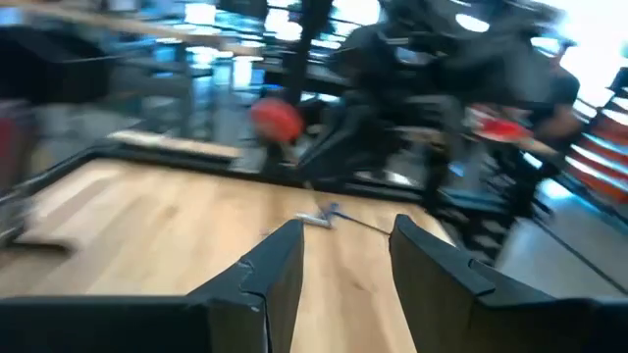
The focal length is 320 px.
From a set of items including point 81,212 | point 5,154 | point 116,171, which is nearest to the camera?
point 5,154

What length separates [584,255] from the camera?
7.431 ft

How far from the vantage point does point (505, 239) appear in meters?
0.76

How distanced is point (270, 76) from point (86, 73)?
866 millimetres

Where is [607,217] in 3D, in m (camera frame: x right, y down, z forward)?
(2.664, 0.343, 2.876)

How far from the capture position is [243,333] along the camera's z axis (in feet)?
0.16

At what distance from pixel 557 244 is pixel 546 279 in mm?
638

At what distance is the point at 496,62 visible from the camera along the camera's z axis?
26.4cm

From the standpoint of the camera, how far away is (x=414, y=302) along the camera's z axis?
8.2 cm

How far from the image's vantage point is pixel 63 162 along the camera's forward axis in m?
0.57

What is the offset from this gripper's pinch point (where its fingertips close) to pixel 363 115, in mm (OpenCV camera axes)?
(29, -72, 154)

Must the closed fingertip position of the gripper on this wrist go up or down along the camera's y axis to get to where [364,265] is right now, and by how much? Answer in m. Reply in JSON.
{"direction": "down", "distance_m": 0.115}

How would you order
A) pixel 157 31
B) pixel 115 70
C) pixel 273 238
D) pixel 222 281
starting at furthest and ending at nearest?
pixel 157 31 > pixel 115 70 > pixel 273 238 > pixel 222 281

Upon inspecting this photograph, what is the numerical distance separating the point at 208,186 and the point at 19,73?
0.39 metres

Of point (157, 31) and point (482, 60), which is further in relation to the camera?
point (157, 31)

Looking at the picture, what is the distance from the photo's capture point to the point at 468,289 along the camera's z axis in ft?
0.20

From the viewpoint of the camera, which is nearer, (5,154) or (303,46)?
(5,154)

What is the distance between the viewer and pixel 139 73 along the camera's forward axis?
2.06 metres

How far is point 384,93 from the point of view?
26.9cm

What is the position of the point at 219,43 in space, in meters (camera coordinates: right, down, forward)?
(-0.693, -0.970, 2.254)

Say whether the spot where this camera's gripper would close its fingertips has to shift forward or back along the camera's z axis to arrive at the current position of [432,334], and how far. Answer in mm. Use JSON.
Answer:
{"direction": "back", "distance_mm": 36}

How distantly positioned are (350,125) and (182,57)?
6.728 ft

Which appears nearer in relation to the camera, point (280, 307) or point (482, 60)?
point (280, 307)

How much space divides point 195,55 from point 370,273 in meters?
1.96

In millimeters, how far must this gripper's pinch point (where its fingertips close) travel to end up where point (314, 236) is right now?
441

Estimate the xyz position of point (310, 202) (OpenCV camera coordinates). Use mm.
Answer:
(-12, 47, 652)

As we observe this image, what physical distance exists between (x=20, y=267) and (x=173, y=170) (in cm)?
32.2
